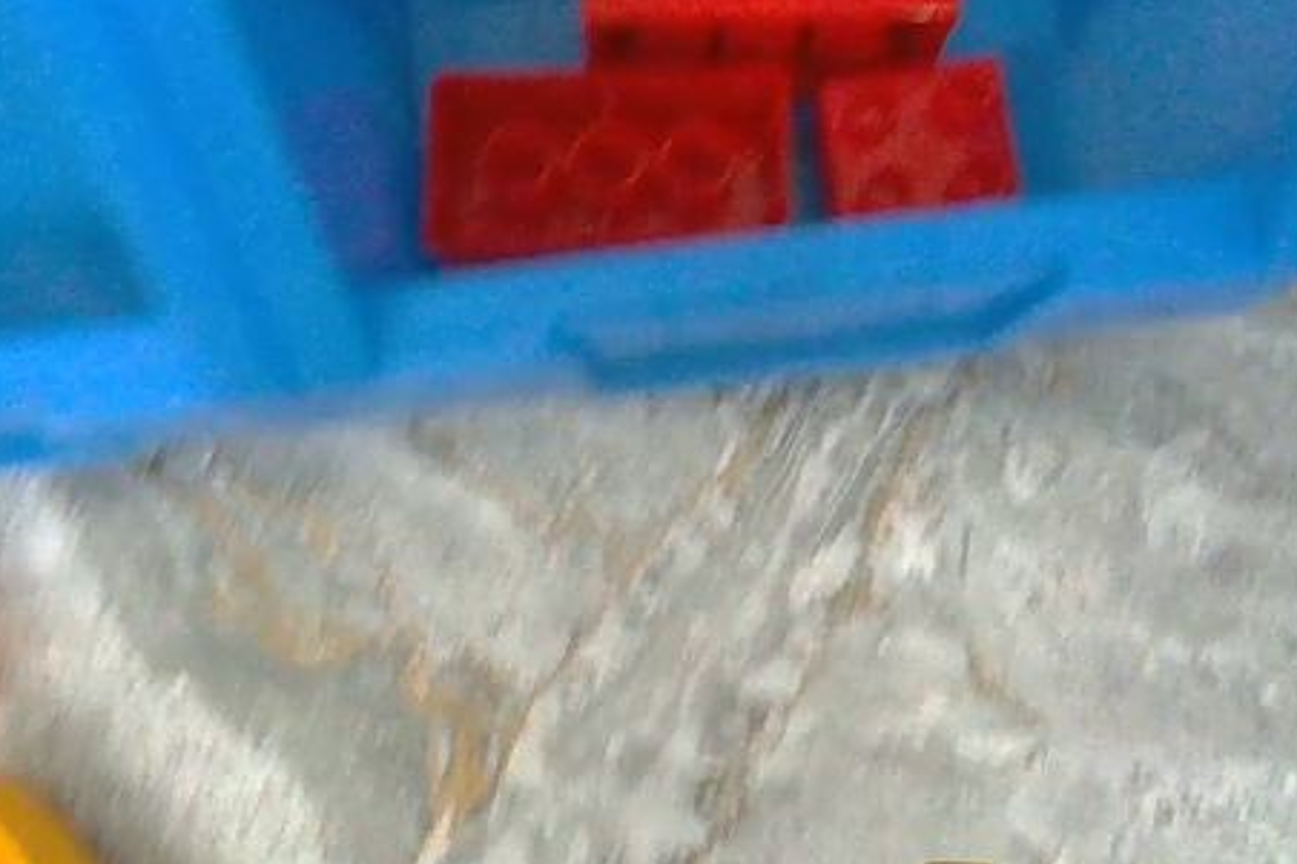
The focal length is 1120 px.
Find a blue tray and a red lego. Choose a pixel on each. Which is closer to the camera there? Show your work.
Blue tray: pixel (21, 139), depth ≈ 23.0 cm
Red lego: pixel (601, 156), depth ≈ 20.0 cm
Depths: 20.0 < 23.0
Answer: red lego
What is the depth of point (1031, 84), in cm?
20.9
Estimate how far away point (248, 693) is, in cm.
21.9
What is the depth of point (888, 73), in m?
0.198
